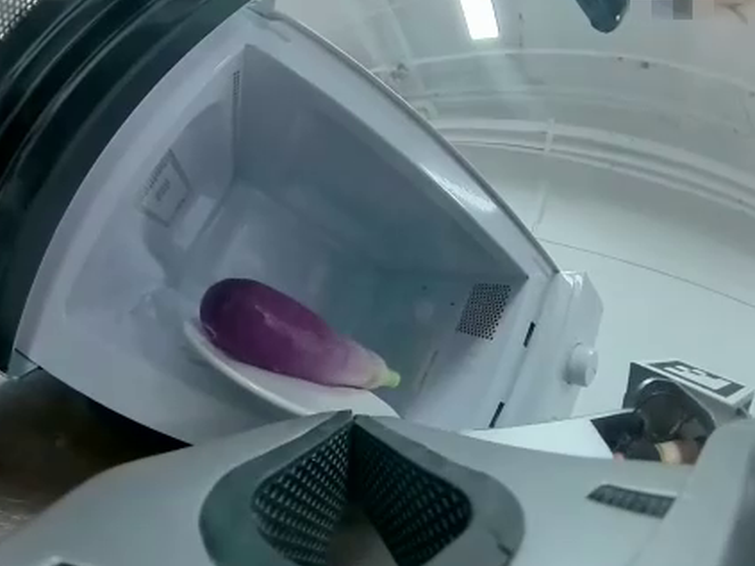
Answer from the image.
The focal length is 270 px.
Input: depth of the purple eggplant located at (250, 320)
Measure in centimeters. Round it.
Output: Close to 13 cm.
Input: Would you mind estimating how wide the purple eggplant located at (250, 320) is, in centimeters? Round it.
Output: Around 4 cm, I'd say.
